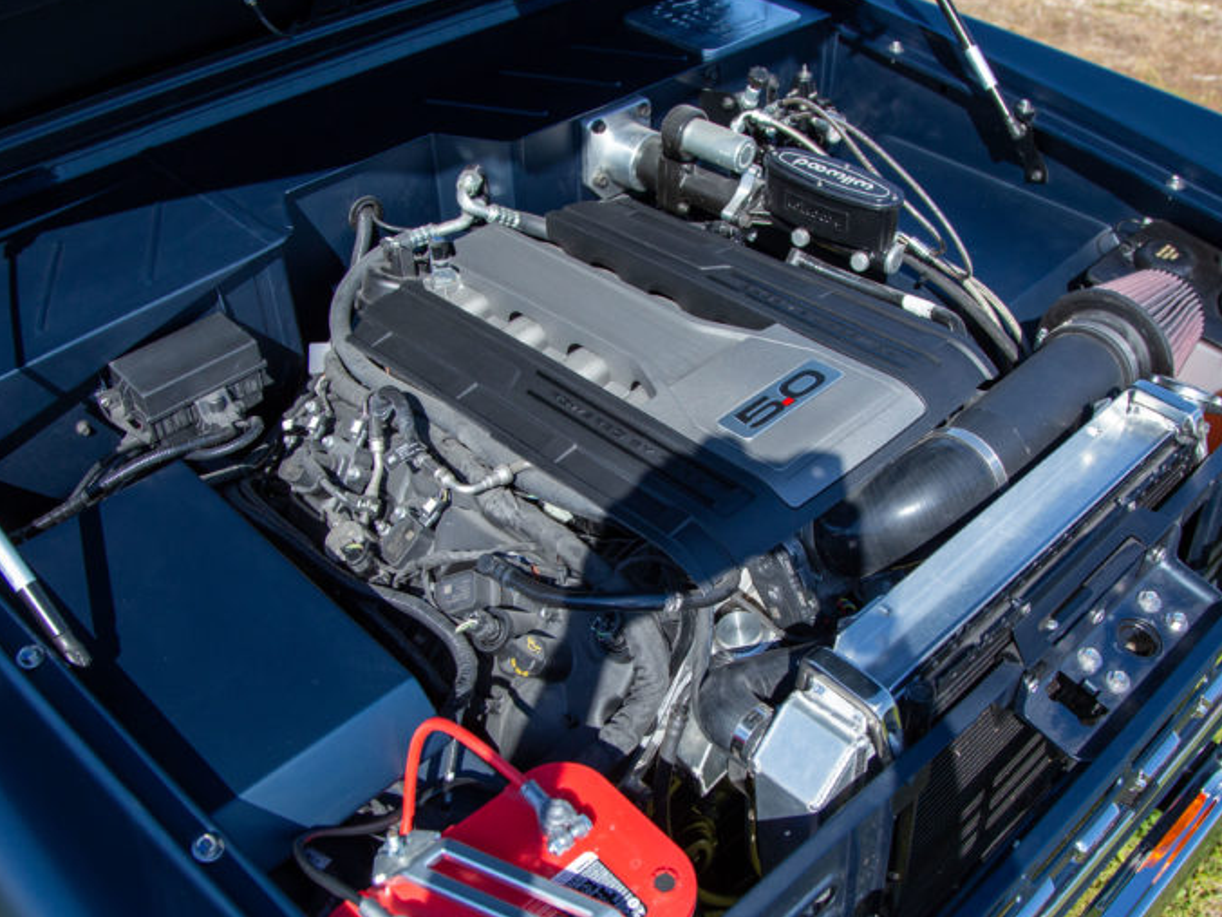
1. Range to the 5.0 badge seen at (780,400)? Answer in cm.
141.0cm
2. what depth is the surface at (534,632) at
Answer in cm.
143.2cm
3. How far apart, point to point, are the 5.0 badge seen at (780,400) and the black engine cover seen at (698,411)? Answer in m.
0.079m
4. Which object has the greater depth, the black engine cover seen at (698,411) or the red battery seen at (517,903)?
the black engine cover
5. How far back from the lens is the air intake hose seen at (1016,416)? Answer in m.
1.473m
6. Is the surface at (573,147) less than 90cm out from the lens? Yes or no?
no
